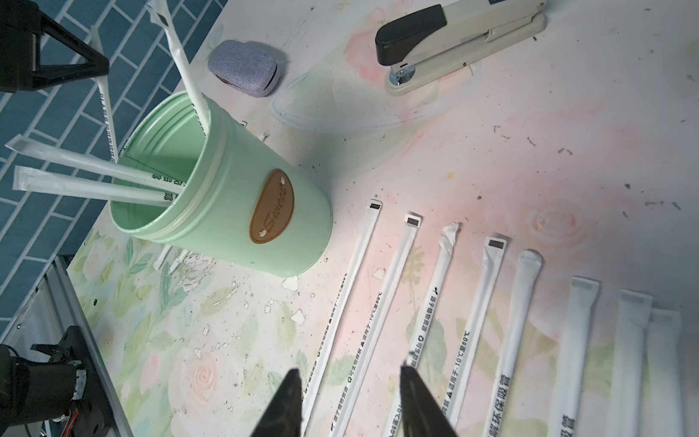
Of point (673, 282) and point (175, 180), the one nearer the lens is point (673, 282).
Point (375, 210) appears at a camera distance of 29.1 cm.
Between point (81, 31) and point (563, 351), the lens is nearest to point (563, 351).
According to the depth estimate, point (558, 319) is 20.4 cm from the camera.
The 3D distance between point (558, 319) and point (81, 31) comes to 77.0 cm.
